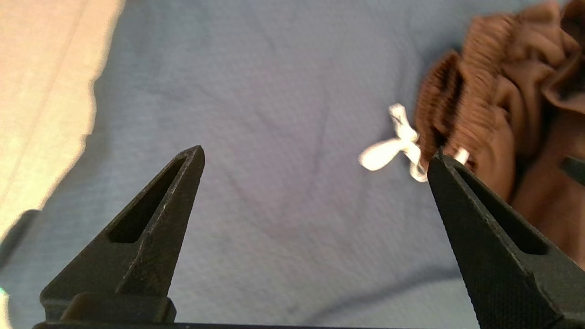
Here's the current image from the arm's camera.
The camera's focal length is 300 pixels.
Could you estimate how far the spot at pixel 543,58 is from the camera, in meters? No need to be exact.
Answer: Relative to the camera, the spot at pixel 543,58 sits at a depth of 0.27 m.
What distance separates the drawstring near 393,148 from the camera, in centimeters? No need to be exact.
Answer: The distance between the lens and the drawstring near 393,148 is 28 cm.
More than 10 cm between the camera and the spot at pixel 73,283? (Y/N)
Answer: N
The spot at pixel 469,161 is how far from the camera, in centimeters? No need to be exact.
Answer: The spot at pixel 469,161 is at a depth of 27 cm.
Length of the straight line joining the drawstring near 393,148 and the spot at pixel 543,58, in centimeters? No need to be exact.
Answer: Measured point to point, the drawstring near 393,148 and the spot at pixel 543,58 are 16 cm apart.
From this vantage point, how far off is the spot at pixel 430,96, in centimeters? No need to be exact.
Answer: The spot at pixel 430,96 sits 29 cm from the camera.
